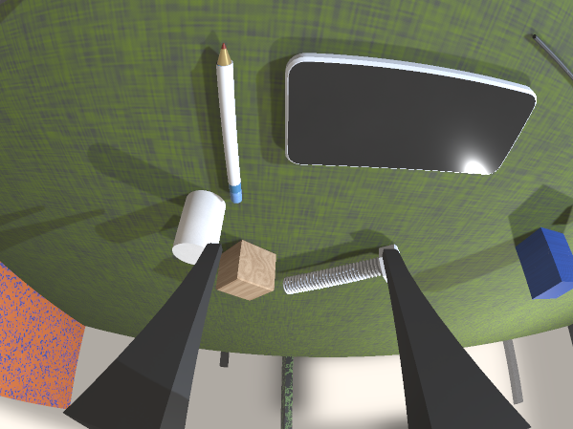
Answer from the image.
Fingertip proximity: the pen at (229, 122) or the cube at (246, 270)? Use a full sentence.
Comparing distances from the fingertips to the pen at (229, 122) and to the cube at (246, 270), the shorter one belongs to the pen.
Am I to the right of the cylinder at (198, 225), meaning I should slide left? Return a boolean.
true
Should the jaws be shifted right to match up with the block at (548, 264)? Return a boolean.
true
How far in front of the end effector tip, along its axis, is the block at (548, 264)? Use a full sentence.
Along the tool axis, the block at (548, 264) sits beyond the tool tip by 82mm.
Compute the distance along the gripper's forward axis from the finger tips to the phone at (399, 115). Use a full sentence.
Along the tool axis, the phone at (399, 115) sits beyond the tool tip by 72mm.
